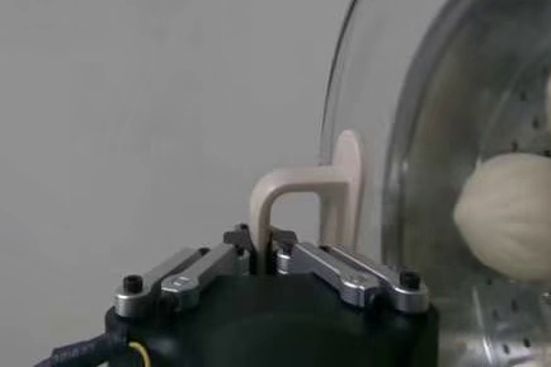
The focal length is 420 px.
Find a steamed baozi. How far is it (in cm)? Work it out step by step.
Pixel: (521, 215)
Edge pixels: (498, 271), (548, 158)
Apparent span = √((548 − 498)² + (271 − 158)²) = 124 px
Actual span ≈ 7.4 cm
Distance from the camera = focal length × actual span ÷ apparent span = 420 × 7.4 ÷ 124 = 25.1 cm
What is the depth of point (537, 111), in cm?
28.1
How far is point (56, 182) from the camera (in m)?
0.55
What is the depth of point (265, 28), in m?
0.52
